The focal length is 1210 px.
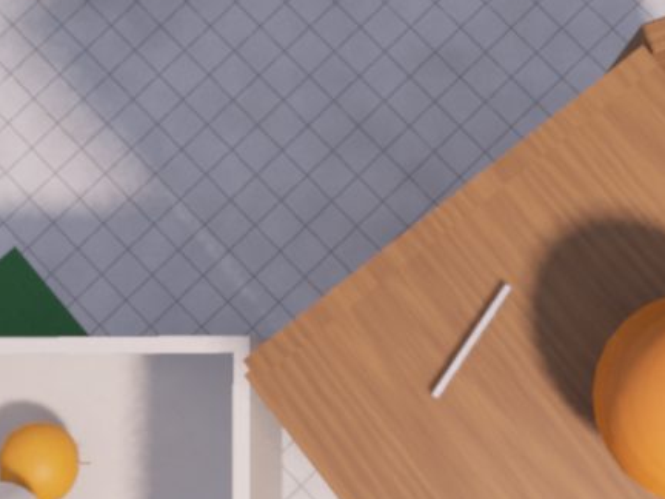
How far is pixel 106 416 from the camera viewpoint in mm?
987

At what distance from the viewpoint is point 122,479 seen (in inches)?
38.68

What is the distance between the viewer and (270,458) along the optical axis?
0.885 m

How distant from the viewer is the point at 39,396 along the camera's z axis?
39.05 inches

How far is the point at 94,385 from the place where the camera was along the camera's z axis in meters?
0.990

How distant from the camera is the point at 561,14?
0.999 metres

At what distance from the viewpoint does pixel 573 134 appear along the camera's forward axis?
52.5 centimetres

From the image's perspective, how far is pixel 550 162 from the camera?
1.721ft
